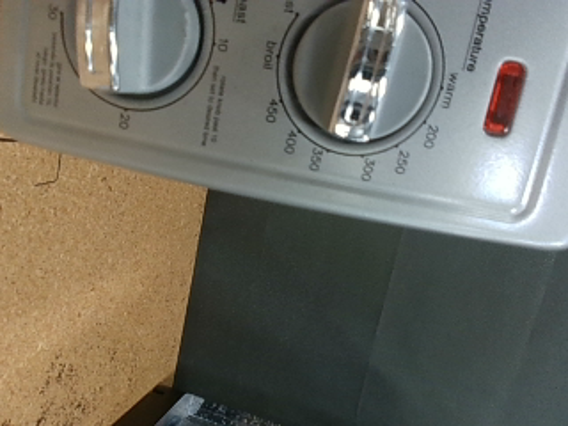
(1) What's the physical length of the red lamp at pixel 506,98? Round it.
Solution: ~2 cm
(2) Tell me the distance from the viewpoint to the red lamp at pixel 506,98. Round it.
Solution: ~14 cm
